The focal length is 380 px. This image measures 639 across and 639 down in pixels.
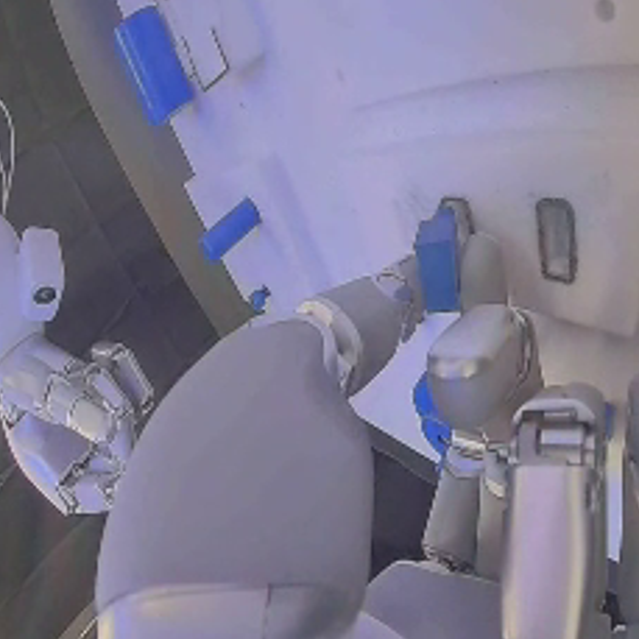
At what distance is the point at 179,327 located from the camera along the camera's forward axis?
1.262 m

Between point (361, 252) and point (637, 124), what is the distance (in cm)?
14.0

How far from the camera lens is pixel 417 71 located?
104 millimetres

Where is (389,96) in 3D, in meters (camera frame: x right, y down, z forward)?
(0.021, -0.060, 0.118)

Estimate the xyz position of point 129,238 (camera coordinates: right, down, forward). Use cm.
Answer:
(-56.7, -19.3, 107.0)

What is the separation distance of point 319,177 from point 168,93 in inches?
4.99

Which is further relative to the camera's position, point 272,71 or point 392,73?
point 272,71

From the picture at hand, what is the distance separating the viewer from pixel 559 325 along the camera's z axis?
0.390 feet

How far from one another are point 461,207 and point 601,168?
0.155 ft

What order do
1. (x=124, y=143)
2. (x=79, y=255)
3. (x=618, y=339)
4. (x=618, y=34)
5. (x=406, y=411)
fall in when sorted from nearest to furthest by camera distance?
(x=618, y=34)
(x=618, y=339)
(x=406, y=411)
(x=124, y=143)
(x=79, y=255)

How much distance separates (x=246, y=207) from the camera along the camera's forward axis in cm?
23.1

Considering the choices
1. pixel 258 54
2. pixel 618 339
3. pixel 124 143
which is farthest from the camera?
pixel 124 143

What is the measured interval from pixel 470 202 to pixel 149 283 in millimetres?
1189

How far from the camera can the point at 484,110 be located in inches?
3.90

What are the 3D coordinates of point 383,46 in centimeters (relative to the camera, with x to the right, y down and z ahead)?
(1.7, -7.0, 10.9)

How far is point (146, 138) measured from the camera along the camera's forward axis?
0.409 m

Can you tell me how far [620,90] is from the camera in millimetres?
65

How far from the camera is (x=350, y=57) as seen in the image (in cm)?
12.2

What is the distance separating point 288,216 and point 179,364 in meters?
1.162

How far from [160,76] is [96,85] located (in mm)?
351

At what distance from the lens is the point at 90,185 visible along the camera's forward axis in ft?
3.112

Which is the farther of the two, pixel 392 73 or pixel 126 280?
pixel 126 280

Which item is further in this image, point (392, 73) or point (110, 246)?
point (110, 246)
